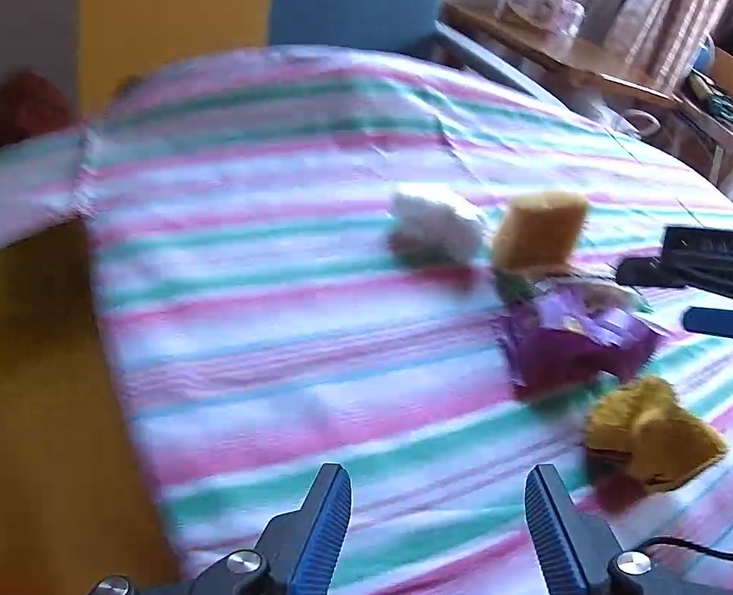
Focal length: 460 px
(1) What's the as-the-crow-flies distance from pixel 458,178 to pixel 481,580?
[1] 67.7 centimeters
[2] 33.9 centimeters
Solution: [2] 33.9 centimeters
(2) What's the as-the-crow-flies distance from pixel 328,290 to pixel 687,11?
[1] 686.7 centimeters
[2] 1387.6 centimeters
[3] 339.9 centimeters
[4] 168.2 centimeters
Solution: [4] 168.2 centimeters
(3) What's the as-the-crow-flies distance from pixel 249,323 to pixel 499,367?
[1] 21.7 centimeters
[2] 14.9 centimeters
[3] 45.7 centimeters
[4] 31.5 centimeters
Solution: [2] 14.9 centimeters
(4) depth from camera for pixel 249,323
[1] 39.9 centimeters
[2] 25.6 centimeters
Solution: [2] 25.6 centimeters
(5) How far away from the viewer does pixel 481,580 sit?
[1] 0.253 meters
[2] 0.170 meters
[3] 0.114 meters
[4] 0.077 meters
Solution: [2] 0.170 meters
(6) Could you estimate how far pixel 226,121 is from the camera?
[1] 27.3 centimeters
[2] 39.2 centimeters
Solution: [2] 39.2 centimeters
